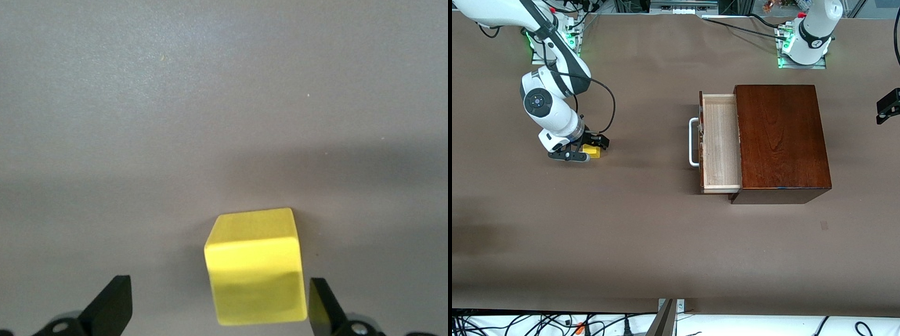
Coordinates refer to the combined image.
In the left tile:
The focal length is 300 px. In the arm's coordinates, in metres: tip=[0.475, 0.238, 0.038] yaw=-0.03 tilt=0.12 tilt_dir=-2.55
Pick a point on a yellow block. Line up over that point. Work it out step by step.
Yellow block: at (257, 268)
Spot straight below the gripper: (223, 285)
Offset right in the picture ~ 0.020 m
Offset up in the picture ~ 0.016 m
Picture right, in the arm's axes = (cos(yaw), sin(yaw)) = (cos(-0.03), sin(-0.03)) = (1.000, -0.030)
Picture up, in the arm's axes = (-sin(yaw), cos(yaw)) = (0.030, 1.000)
Move = offset right * picture right + offset up * picture up = 0.020 * (1.000, -0.030) + 0.016 * (0.030, 1.000) = (0.020, 0.015) m
Goal = tip + move = (0.475, 0.238) + (0.020, 0.015) = (0.495, 0.253) m
Length of the move = sqrt(0.020**2 + 0.015**2) = 0.025 m
Lined up before moving (within 0.02 m)? 0.025 >= 0.02, so no
